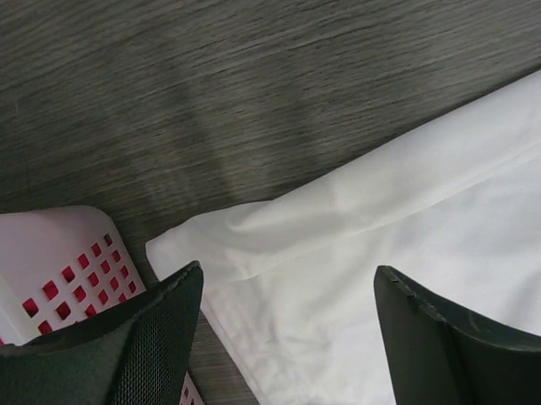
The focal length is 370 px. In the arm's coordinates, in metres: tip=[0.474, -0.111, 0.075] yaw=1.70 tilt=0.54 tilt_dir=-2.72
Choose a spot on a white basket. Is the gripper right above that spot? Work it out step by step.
White basket: at (65, 243)
Spot straight below the gripper: (309, 226)
Gap right in the image ~ -0.107 m
Gap up in the image ~ 0.003 m
Image right, in the arm's axes = (cos(yaw), sin(yaw)) = (cos(1.70), sin(1.70)) = (-0.129, 0.992)
Image up, in the arm's axes = (-sin(yaw), cos(yaw)) = (-0.992, -0.129)
Move = gap right * image right + gap up * image up = -0.107 * (-0.129, 0.992) + 0.003 * (-0.992, -0.129) = (0.011, -0.107) m
Goal = tip + move = (0.474, -0.111) + (0.011, -0.107) = (0.485, -0.218) m
Distance to move = sqrt(0.011**2 + (-0.107)**2) = 0.108 m
Lined up (within 0.02 m)? 0.108 >= 0.02, so no
